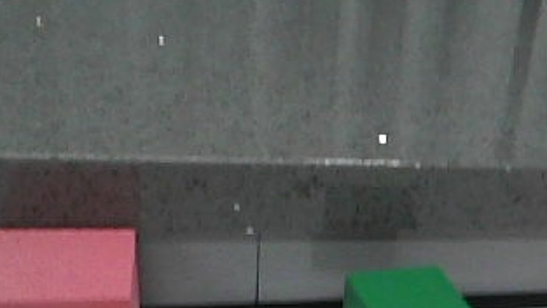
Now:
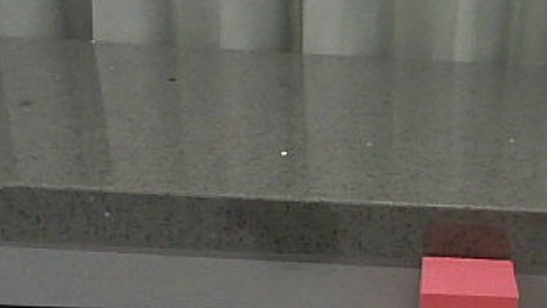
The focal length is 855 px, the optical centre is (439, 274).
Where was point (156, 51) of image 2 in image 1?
out of view
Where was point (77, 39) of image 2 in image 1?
out of view
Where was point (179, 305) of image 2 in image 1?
out of view
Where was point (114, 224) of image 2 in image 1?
out of view
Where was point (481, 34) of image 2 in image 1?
out of view
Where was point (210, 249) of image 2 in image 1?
out of view
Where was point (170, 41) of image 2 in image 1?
out of view
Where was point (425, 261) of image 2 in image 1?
out of view
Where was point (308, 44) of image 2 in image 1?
out of view
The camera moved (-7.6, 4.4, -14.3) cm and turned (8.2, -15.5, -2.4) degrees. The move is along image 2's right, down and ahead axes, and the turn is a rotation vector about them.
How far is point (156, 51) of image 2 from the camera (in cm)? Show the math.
Match in image 1: out of view, so can't triangulate
Depth ≈ 108.5 cm
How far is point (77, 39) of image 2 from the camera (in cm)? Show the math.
Match in image 1: out of view, so can't triangulate
Depth ≈ 116.9 cm
